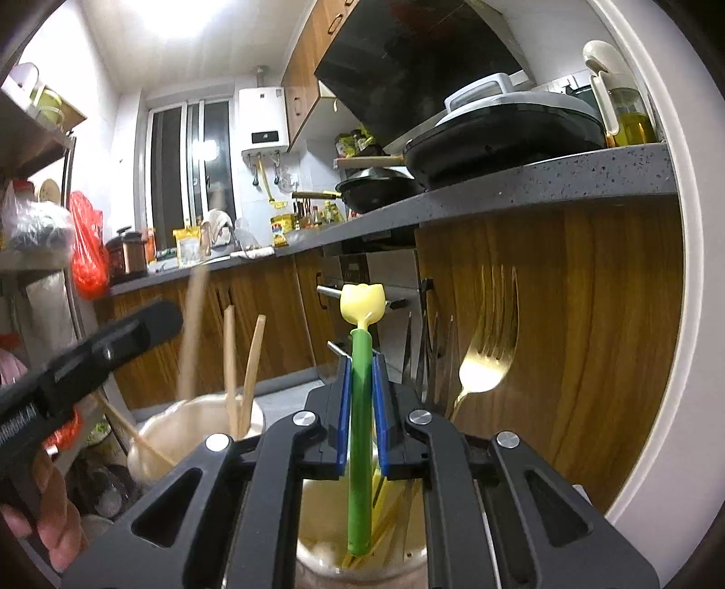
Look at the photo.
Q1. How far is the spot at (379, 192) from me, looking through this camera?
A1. 1043 millimetres.

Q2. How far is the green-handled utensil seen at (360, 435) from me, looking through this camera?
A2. 105 millimetres.

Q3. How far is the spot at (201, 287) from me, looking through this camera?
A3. 1240 millimetres.

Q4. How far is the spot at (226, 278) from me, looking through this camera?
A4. 1308 millimetres.

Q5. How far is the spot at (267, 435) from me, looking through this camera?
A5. 70 millimetres.

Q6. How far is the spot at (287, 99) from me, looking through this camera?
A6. 1603 millimetres.

